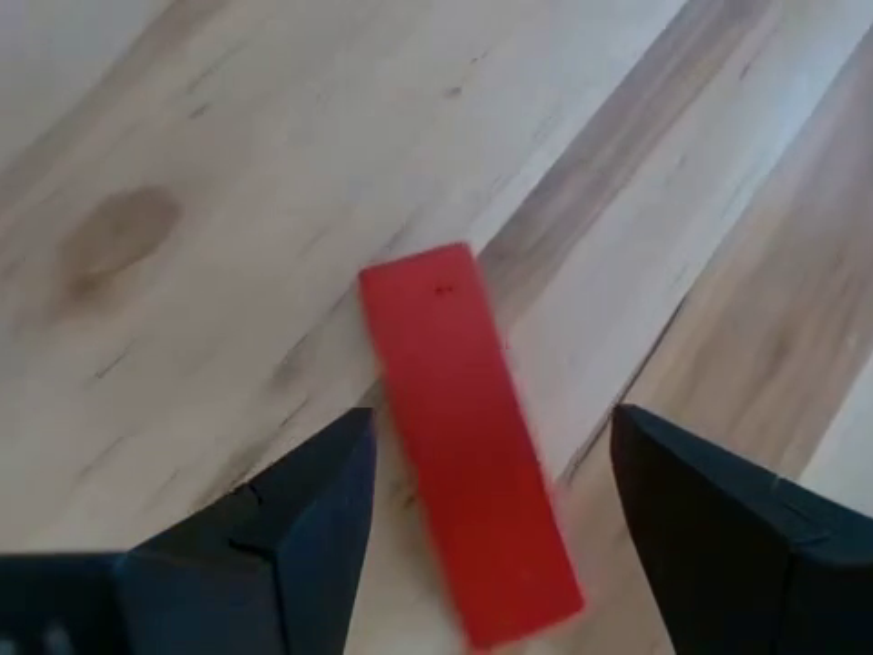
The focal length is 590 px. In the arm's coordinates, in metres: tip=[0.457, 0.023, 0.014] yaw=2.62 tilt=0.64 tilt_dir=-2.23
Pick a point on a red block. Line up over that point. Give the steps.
Red block: pixel (461, 443)
Going straight down, the gripper lands at: (493, 433)
Gap right in the image ≈ -0.007 m
Gap up in the image ≈ -0.002 m
Image right, in the arm's axes = (cos(yaw), sin(yaw)) = (cos(2.62), sin(2.62)) = (-0.867, 0.498)
Image up, in the arm's axes = (-sin(yaw), cos(yaw)) = (-0.498, -0.867)
Move = gap right · image right + gap up · image up = -0.007 · (-0.867, 0.498) + (-0.002) · (-0.498, -0.867) = (0.007, -0.002) m
Goal = tip + move = (0.457, 0.023) + (0.007, -0.002) = (0.464, 0.021) m
Length of the move = √(0.007² + (-0.002)²) = 0.007 m
Lined up before moving (within 0.02 m)? 0.007 < 0.02, so yes
